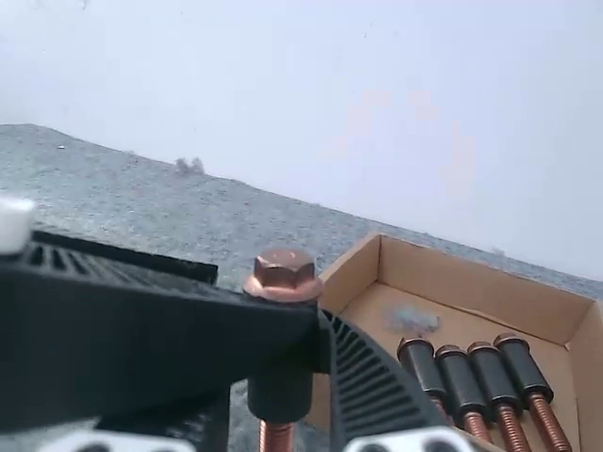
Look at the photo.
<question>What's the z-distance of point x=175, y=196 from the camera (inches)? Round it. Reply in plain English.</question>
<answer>Point x=175, y=196 lies at roughly 18 inches from the camera.</answer>
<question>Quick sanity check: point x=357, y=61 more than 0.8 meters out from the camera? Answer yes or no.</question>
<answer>no</answer>
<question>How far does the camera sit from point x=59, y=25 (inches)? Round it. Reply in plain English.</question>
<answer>Relative to the camera, point x=59, y=25 sits at a depth of 22 inches.</answer>
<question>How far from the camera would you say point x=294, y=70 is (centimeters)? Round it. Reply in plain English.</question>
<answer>Measured from the camera, point x=294, y=70 is 45 centimeters away.</answer>
